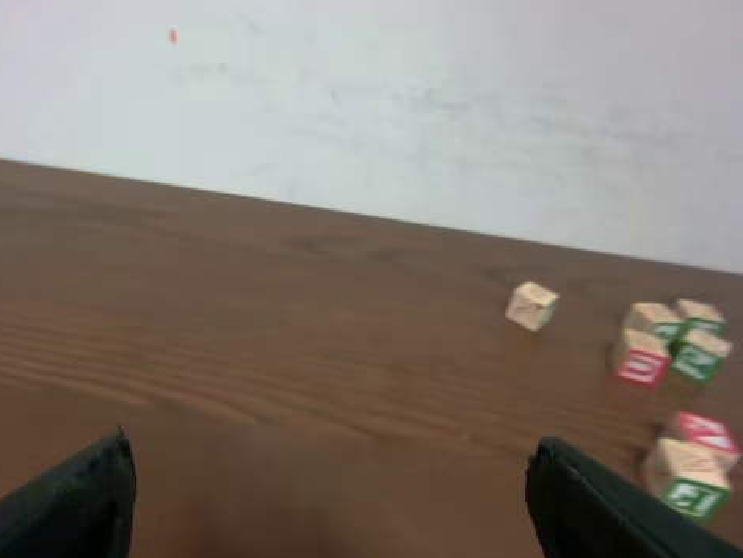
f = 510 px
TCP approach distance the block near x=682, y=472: 14.5 centimetres
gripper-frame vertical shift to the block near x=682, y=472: 15.6 centimetres down
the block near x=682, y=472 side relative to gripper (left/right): right
